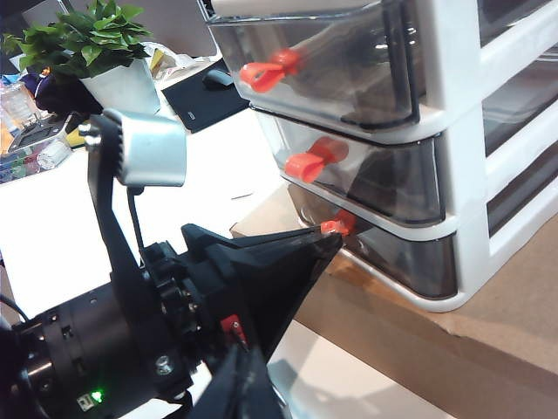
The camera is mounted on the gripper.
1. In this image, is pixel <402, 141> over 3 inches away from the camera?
Yes.
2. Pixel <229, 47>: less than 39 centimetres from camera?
Yes.
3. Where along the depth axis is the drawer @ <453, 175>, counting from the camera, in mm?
155 millimetres.
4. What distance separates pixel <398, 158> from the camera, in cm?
15.5 centimetres.
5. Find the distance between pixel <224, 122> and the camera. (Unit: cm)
76.6 centimetres.
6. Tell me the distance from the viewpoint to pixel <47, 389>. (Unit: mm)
150 millimetres.
